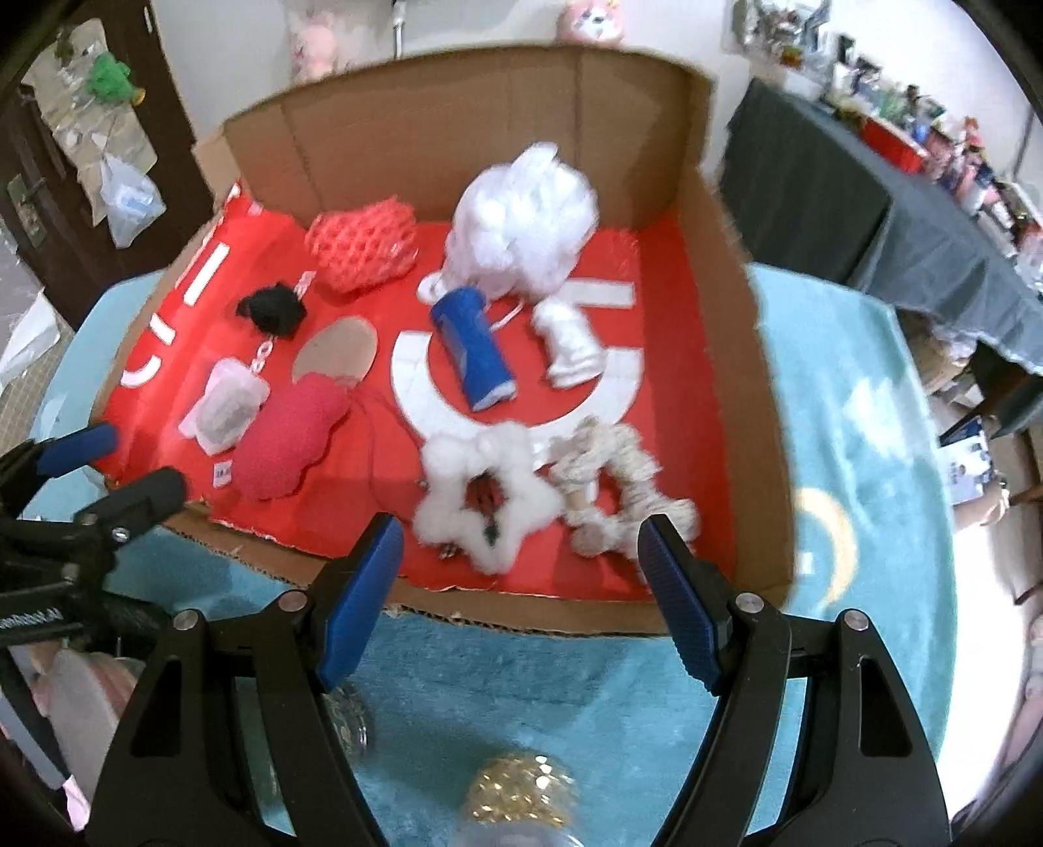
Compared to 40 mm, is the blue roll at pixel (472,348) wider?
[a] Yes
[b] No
[b]
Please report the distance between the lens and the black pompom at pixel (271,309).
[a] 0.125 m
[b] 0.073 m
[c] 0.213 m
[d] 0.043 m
[c]
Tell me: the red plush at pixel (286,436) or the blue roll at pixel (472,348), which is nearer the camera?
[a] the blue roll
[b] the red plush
[b]
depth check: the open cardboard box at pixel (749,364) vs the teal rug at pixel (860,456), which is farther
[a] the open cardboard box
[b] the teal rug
[b]
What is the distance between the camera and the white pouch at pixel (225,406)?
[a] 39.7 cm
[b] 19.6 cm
[b]
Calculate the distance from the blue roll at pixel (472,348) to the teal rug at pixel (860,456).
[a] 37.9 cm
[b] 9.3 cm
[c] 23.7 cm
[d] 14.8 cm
[c]
